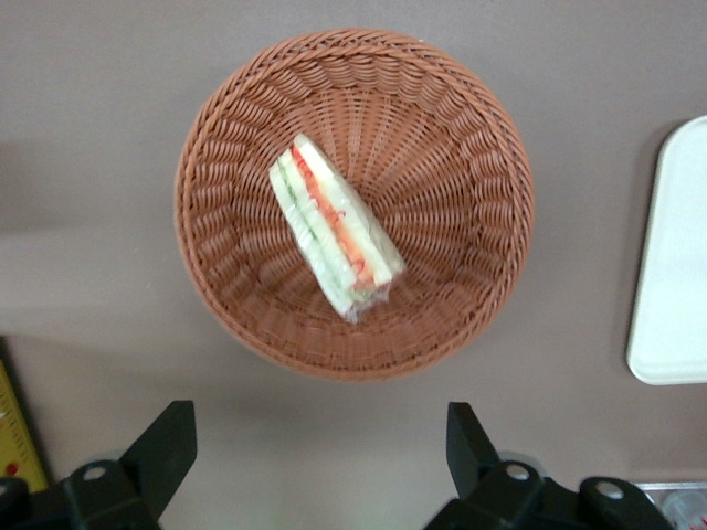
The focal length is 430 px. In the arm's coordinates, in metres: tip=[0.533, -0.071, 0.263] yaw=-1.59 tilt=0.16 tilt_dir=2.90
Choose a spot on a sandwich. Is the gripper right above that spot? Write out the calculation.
Sandwich: pixel (334, 239)
Going straight down, the gripper lands at: (344, 284)
Error right in the picture: about -0.007 m
Error up in the picture: about 0.026 m
Picture right, in the arm's axes = (cos(yaw), sin(yaw)) = (cos(-1.59), sin(-1.59)) = (-0.019, -1.000)
Picture up, in the arm's axes = (-sin(yaw), cos(yaw)) = (1.000, -0.019)
Move = error right * picture right + error up * picture up = -0.007 * (-0.019, -1.000) + 0.026 * (1.000, -0.019) = (0.026, 0.007) m
Target = tip + move = (0.533, -0.071) + (0.026, 0.007) = (0.559, -0.064) m
Distance to move = sqrt(0.026^2 + 0.007^2) = 0.027 m
Lined up (within 0.02 m)? 0.027 >= 0.02, so no
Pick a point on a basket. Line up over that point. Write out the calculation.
Basket: pixel (464, 145)
Going straight down, the gripper lands at: (344, 284)
Error right in the picture: about 0.098 m
Error up in the picture: about 0.086 m
Picture right, in the arm's axes = (cos(yaw), sin(yaw)) = (cos(-1.59), sin(-1.59)) = (-0.019, -1.000)
Picture up, in the arm's axes = (-sin(yaw), cos(yaw)) = (1.000, -0.019)
Move = error right * picture right + error up * picture up = 0.098 * (-0.019, -1.000) + 0.086 * (1.000, -0.019) = (0.084, -0.100) m
Target = tip + move = (0.533, -0.071) + (0.084, -0.100) = (0.617, -0.171) m
Distance to move = sqrt(0.084^2 + (-0.100)^2) = 0.131 m
Lined up before the move (within 0.02 m)? 0.131 >= 0.02, so no
